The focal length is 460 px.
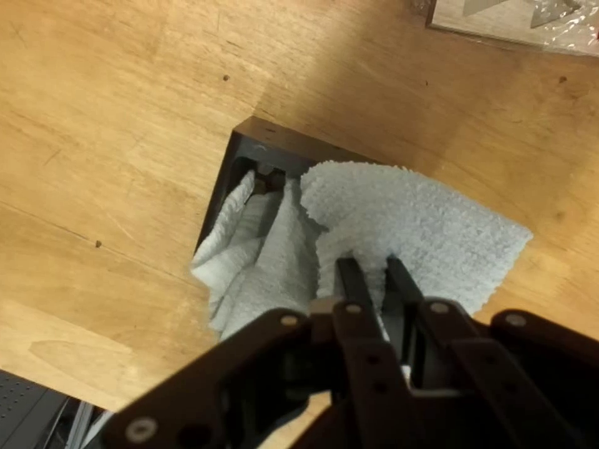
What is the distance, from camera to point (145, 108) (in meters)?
0.34

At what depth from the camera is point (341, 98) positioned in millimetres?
345

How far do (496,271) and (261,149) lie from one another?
123 millimetres

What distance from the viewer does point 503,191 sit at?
1.211 feet

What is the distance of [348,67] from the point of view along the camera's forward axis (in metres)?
0.34

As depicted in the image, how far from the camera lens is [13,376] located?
107.4 cm

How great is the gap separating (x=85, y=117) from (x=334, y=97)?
0.618 feet

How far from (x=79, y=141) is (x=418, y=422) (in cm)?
34.2

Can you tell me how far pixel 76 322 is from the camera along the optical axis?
1.273ft

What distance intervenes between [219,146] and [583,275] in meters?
0.32

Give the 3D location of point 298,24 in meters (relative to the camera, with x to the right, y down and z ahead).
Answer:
(-0.001, -0.144, 0.330)

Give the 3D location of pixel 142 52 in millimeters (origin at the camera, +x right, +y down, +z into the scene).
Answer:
(-114, -125, 331)

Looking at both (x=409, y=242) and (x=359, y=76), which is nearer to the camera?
(x=409, y=242)

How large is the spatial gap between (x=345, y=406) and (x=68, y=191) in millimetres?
335

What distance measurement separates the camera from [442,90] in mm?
346

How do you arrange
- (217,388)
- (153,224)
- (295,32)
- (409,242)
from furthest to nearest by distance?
(153,224) → (295,32) → (409,242) → (217,388)

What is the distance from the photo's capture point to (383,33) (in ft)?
1.09

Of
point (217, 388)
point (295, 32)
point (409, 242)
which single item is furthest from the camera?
point (295, 32)

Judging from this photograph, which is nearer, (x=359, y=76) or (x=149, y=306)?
(x=359, y=76)

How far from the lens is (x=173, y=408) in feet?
0.29

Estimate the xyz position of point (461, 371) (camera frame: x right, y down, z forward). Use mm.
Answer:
(34, 31, 96)

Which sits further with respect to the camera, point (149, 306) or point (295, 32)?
point (149, 306)

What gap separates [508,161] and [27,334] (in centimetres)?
42.5
